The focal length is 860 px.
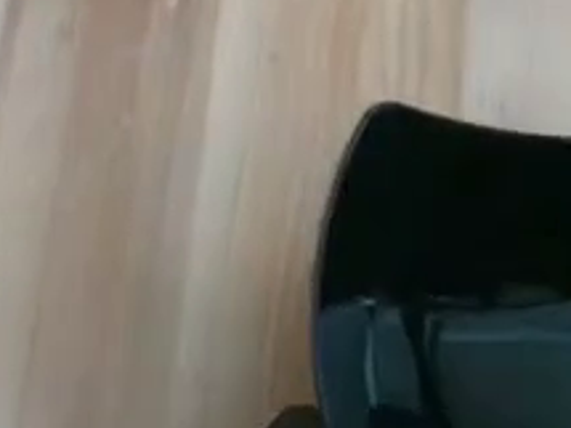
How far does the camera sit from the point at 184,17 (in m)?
0.148

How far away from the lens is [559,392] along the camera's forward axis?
4.94 inches

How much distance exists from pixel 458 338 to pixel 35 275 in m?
0.064

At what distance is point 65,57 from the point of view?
143 millimetres

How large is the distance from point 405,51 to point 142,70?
0.046 metres

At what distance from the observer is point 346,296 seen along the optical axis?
12.0cm

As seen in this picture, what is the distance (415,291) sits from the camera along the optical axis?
12.4cm

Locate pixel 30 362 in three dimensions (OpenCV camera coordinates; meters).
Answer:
(-0.038, 0.022, 0.127)

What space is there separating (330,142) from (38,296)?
0.054m

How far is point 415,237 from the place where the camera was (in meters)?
0.125

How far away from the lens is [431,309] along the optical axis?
125 millimetres

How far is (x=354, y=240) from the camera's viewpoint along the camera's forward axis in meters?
0.122

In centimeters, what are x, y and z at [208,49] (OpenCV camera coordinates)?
(-1.3, -2.7, 14.8)

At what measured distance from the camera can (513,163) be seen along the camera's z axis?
0.127m

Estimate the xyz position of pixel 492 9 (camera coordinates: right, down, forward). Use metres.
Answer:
(0.037, -0.036, 0.160)

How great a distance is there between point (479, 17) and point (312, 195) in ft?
0.154
